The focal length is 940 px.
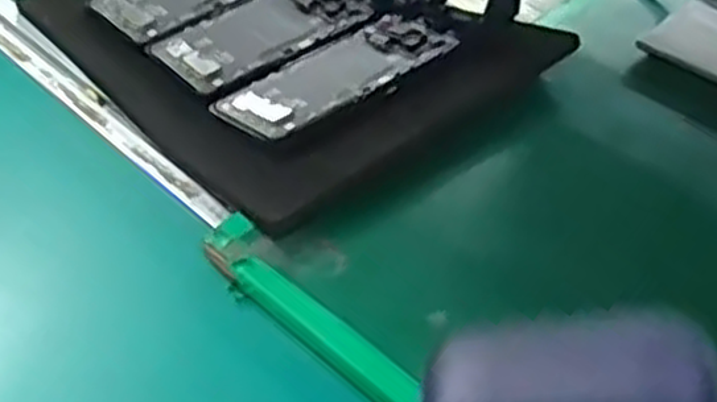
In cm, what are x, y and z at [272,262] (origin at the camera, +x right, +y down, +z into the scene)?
(-4.8, 3.4, 51.5)

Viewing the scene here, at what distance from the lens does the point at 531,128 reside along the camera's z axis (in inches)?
23.54

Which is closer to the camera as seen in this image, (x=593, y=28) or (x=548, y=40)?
(x=548, y=40)

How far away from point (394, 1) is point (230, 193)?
0.664ft

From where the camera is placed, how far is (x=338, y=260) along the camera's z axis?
51.3 centimetres

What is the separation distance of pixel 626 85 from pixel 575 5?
0.101 m

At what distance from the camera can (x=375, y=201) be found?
0.542 metres

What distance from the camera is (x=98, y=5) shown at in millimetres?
690

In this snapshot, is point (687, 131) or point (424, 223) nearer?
point (424, 223)

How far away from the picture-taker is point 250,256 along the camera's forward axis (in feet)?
1.680

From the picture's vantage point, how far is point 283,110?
575 mm

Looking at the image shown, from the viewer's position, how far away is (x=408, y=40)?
24.51 inches

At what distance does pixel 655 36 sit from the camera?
2.144ft

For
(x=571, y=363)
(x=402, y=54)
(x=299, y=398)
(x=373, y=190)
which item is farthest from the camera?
(x=299, y=398)

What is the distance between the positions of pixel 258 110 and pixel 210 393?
0.287 m

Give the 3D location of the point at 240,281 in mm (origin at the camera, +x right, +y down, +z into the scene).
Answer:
(-64, 44, 509)

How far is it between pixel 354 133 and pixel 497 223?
9.9 cm

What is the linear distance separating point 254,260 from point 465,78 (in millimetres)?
186

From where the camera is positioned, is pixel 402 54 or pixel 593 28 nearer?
pixel 402 54

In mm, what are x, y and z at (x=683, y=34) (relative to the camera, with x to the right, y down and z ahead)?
(215, -111, 651)

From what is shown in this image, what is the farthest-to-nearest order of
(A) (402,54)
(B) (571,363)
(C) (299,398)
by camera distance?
(C) (299,398) → (A) (402,54) → (B) (571,363)

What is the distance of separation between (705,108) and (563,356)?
1.334 feet

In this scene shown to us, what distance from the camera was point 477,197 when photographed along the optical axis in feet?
1.865
